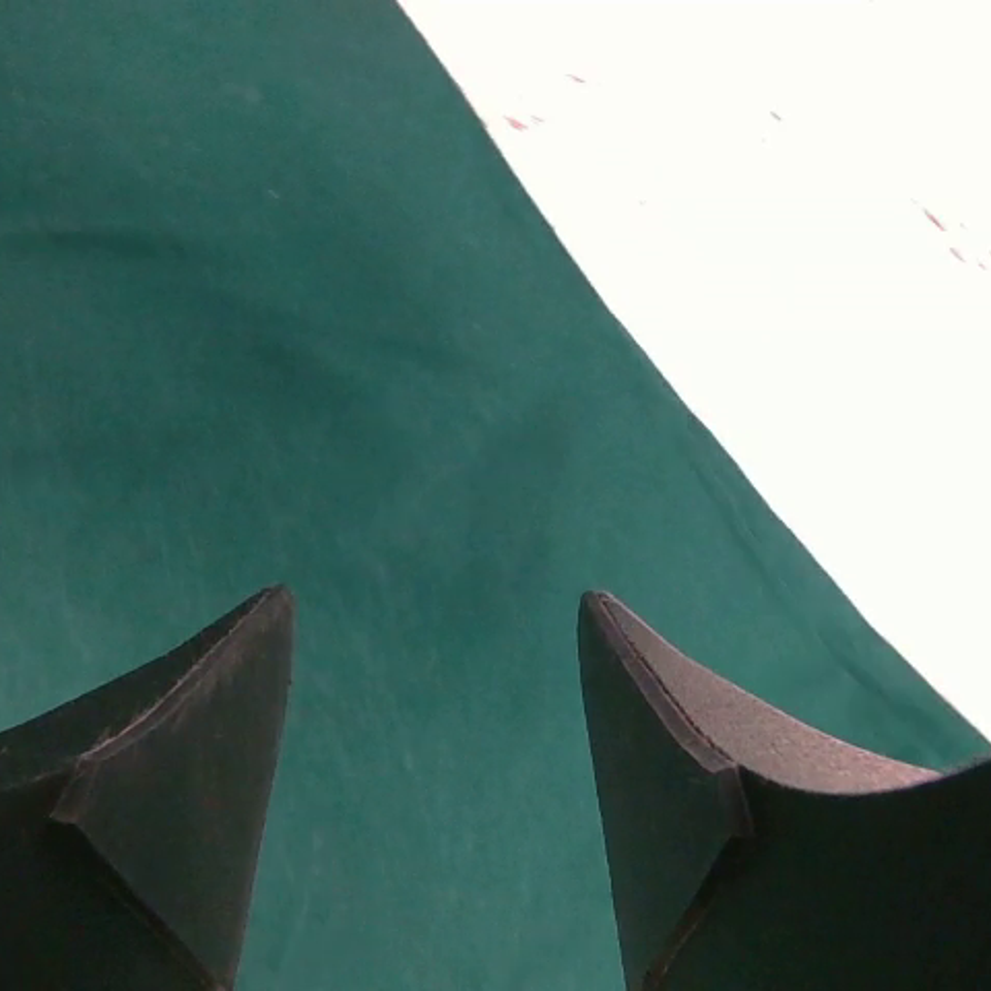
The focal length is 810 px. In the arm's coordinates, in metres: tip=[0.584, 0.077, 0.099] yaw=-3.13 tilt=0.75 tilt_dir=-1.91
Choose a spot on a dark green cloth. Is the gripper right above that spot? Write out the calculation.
Dark green cloth: at (197, 314)
Where the gripper would land: (364, 530)
Error right in the image: about -0.039 m
Error up in the image: about 0.056 m
Image right, in the arm's axes = (cos(yaw), sin(yaw)) = (cos(-3.13), sin(-3.13)) = (-1.000, -0.012)
Image up, in the arm's axes = (-sin(yaw), cos(yaw)) = (0.012, -1.000)
Move = error right * image right + error up * image up = -0.039 * (-1.000, -0.012) + 0.056 * (0.012, -1.000) = (0.040, -0.056) m
Goal = tip + move = (0.584, 0.077) + (0.040, -0.056) = (0.624, 0.021) m
Length of the move = sqrt(0.040^2 + (-0.056)^2) = 0.069 m
Lined up (within 0.02 m)? 0.069 >= 0.02, so no
